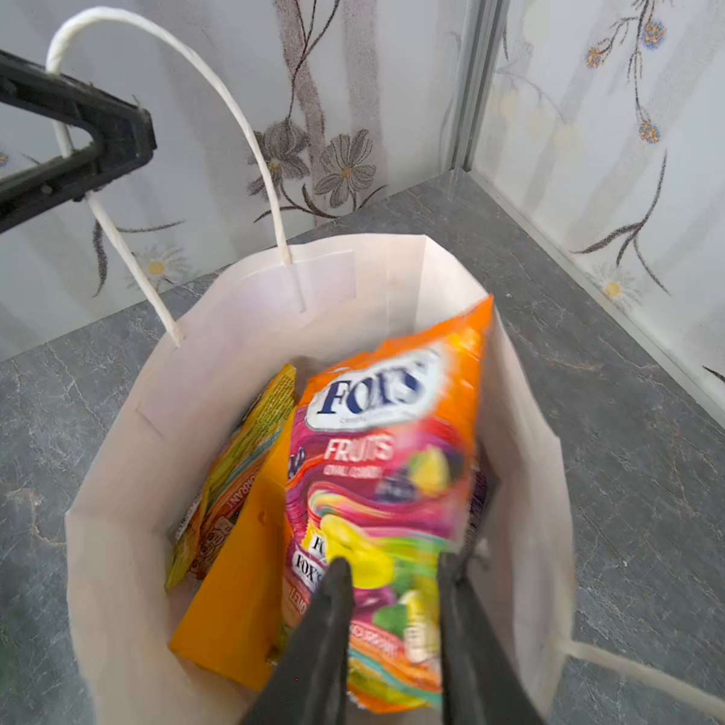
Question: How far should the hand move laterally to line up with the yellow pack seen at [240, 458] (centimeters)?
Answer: left: 8.7cm

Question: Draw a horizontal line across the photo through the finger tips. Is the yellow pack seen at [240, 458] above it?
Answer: yep

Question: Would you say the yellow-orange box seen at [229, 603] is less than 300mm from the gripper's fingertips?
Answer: yep

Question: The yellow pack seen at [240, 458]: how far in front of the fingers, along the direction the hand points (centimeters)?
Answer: 12.8cm

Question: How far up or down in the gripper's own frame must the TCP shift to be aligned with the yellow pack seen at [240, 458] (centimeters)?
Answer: down: 7.6cm

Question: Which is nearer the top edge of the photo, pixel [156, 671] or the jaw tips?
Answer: the jaw tips

